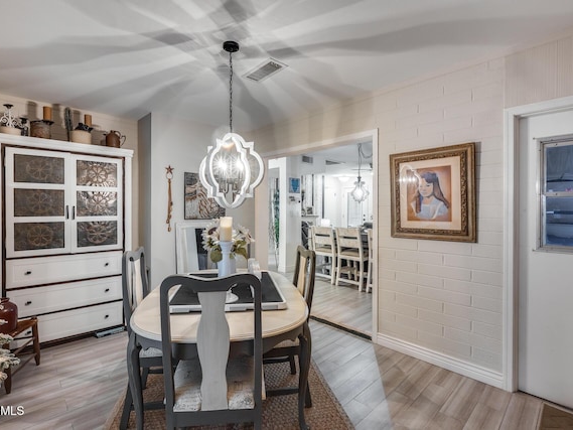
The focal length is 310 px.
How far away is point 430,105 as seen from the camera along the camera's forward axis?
8.90ft

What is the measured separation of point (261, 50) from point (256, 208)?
2555mm

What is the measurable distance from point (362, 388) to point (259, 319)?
56.7 inches

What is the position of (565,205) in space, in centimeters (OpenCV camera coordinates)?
(193, -6, 221)

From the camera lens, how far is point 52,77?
2619mm

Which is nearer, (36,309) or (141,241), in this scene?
(36,309)

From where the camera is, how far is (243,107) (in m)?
3.50

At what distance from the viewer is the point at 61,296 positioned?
2.98 metres

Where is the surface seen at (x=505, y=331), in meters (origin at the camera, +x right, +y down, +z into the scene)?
(1.62, 0.87, 2.34)

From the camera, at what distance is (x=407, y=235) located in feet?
9.40

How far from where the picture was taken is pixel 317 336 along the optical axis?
327 cm

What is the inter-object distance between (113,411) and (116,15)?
254 centimetres

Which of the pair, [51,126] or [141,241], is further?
[141,241]

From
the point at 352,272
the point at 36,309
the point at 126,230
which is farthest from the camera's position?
the point at 352,272

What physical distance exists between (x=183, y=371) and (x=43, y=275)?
2.18 m

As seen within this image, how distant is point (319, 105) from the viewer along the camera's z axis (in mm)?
3443

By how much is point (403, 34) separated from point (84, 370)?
11.8 ft

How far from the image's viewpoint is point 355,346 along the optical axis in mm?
3041

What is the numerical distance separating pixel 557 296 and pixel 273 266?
5500 millimetres

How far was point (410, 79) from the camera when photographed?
2.79 metres

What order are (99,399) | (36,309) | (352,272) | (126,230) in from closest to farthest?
(99,399)
(36,309)
(126,230)
(352,272)

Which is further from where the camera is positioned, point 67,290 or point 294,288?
point 67,290

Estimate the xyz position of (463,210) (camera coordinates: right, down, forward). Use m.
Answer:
(1.42, -0.03, 2.53)
